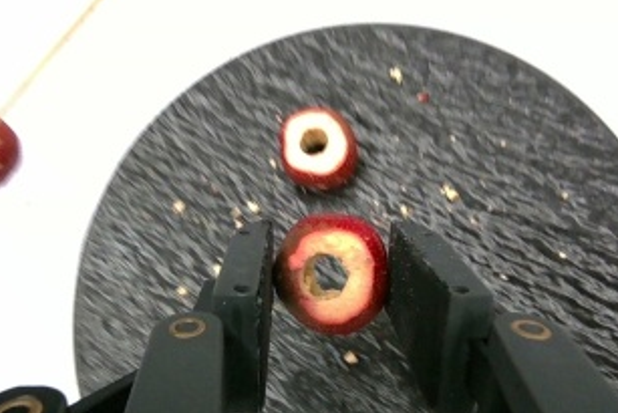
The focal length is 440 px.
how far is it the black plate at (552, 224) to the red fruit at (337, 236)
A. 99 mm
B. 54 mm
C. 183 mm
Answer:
A. 99 mm
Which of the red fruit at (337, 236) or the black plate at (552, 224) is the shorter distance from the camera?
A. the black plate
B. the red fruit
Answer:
B. the red fruit
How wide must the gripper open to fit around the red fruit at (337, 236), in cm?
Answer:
2.3 cm.
